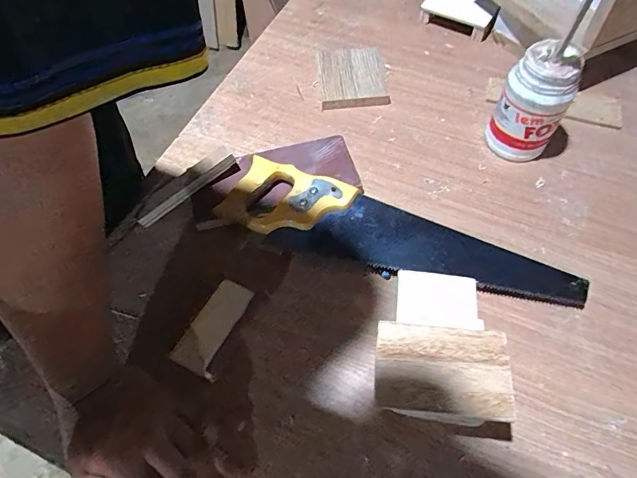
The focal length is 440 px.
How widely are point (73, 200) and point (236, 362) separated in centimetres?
24.9

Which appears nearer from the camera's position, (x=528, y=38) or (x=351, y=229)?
(x=351, y=229)

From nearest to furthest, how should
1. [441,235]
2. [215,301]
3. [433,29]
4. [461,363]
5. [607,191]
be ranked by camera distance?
[461,363] → [215,301] → [441,235] → [607,191] → [433,29]

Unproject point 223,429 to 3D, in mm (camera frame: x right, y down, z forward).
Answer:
(-90, 180, 414)

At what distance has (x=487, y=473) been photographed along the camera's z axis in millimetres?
399

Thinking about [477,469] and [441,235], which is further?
[441,235]

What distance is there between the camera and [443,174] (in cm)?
56.8

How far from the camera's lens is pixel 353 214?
0.508m

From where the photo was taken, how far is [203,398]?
0.428 m

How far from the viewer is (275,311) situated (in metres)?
0.477

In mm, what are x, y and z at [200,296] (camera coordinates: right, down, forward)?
(-138, 67, 511)

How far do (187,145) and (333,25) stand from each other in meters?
0.323

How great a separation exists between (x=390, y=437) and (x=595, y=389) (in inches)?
8.34

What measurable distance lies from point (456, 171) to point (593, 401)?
297 millimetres

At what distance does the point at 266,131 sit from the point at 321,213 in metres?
0.184

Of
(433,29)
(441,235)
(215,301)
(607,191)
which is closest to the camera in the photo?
(215,301)

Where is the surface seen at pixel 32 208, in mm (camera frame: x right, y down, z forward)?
(-166, -18, 255)

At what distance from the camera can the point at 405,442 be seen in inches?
16.21

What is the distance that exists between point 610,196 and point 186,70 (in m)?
0.549

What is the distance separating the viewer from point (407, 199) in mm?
545

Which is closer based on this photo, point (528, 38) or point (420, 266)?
point (420, 266)

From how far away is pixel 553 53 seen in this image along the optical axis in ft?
1.567

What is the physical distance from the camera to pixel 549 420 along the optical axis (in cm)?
42.1
